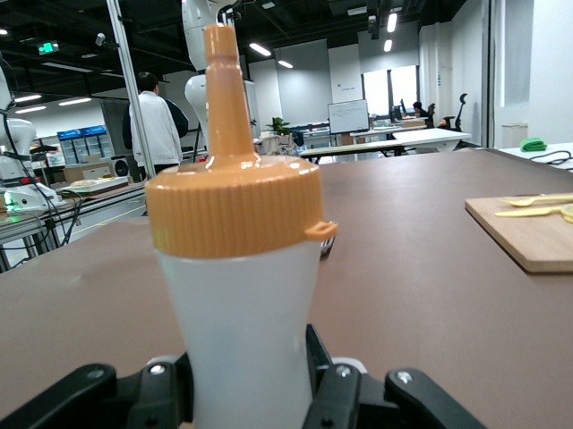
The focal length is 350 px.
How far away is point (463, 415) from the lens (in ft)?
0.303

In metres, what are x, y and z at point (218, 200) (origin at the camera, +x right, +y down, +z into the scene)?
(-0.019, -0.004, 0.095)

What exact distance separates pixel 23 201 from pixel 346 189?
4.433 ft

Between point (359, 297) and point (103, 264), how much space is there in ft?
1.577

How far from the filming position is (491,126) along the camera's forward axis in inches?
60.52

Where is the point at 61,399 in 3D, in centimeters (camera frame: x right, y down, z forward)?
(-6.4, 5.2, 9.7)

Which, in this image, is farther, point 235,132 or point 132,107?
point 132,107

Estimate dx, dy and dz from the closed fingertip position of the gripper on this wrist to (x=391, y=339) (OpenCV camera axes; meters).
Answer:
(0.106, 0.055, 0.156)

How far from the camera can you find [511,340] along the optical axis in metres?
0.298

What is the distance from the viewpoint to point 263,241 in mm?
100

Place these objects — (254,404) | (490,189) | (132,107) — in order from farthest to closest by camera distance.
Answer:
(132,107), (490,189), (254,404)

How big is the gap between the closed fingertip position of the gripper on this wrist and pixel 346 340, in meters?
0.186

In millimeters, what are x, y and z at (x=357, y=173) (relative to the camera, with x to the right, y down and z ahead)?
(262, -161, 1320)

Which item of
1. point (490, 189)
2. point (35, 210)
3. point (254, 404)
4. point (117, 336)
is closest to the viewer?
point (254, 404)

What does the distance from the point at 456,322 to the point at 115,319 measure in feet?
1.265

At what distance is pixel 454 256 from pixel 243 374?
44.2 cm

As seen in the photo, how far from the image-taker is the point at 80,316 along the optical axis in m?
0.440

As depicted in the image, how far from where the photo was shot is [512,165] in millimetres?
1089

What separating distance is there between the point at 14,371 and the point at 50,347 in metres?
0.038

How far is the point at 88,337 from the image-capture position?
0.388 m

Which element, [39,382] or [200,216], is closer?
[200,216]

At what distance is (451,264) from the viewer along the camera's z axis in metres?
0.459

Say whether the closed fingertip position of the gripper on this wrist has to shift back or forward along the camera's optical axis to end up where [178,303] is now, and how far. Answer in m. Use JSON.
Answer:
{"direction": "back", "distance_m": 0.051}

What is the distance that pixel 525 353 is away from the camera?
0.280 m

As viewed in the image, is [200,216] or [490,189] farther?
[490,189]

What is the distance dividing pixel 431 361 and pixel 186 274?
0.256 m

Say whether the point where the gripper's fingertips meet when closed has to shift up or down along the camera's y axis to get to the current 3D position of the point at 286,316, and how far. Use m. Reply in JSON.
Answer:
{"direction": "up", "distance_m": 0.026}
